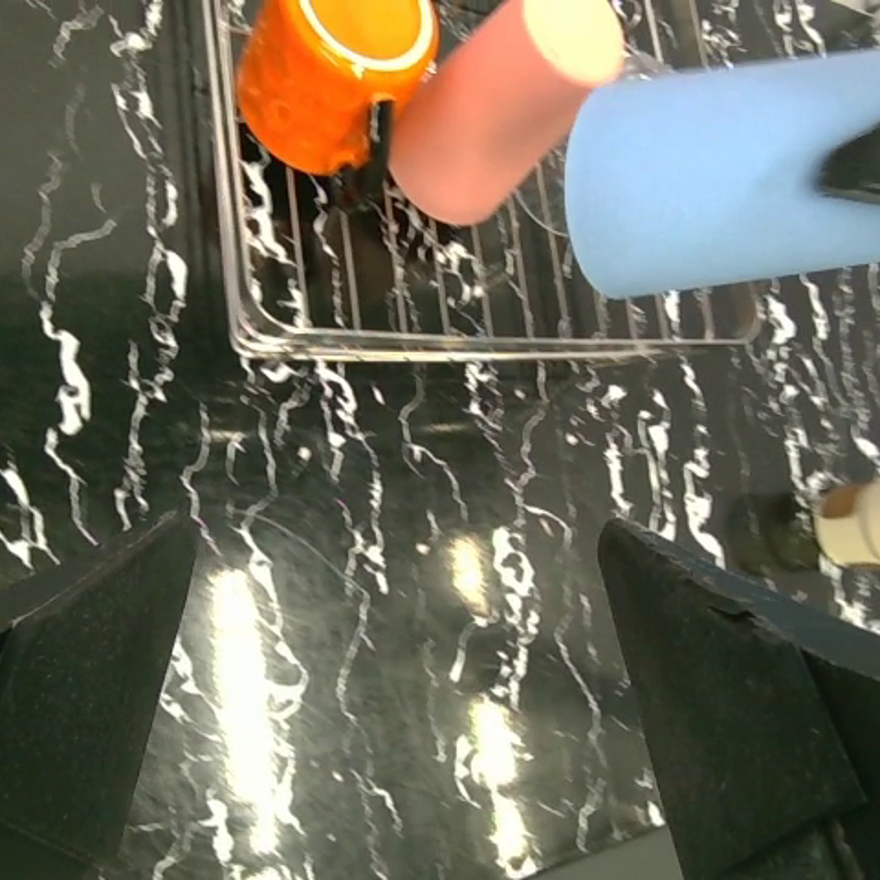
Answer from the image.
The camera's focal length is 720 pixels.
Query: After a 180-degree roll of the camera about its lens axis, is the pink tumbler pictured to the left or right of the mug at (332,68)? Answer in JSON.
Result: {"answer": "left"}
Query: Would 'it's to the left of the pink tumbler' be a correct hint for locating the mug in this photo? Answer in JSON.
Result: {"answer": "yes"}
